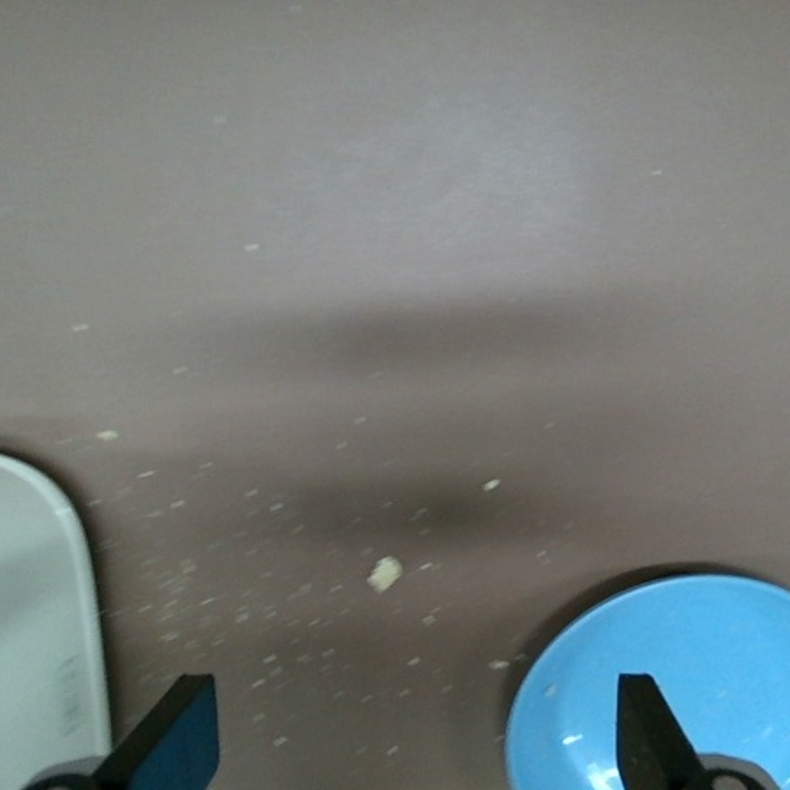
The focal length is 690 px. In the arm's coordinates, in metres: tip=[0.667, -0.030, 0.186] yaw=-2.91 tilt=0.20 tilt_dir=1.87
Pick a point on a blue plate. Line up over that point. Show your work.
Blue plate: pixel (764, 686)
Where the gripper would land: (436, 445)
Error right in the picture ≈ 0.182 m
Error up in the picture ≈ -0.144 m
Picture right, in the arm's axes = (cos(yaw), sin(yaw)) = (cos(-2.91), sin(-2.91)) = (-0.973, -0.230)
Picture up, in the arm's axes = (-sin(yaw), cos(yaw)) = (0.230, -0.973)
Move = error right × picture right + error up × picture up = 0.182 × (-0.973, -0.230) + (-0.144) × (0.230, -0.973) = (-0.210, 0.098) m
Goal = tip + move = (0.667, -0.030) + (-0.210, 0.098) = (0.457, 0.068) m
Distance to move = √((-0.210)² + 0.098²) = 0.232 m
Lined up before moving (within 0.02 m)? 0.232 ≥ 0.02, so no
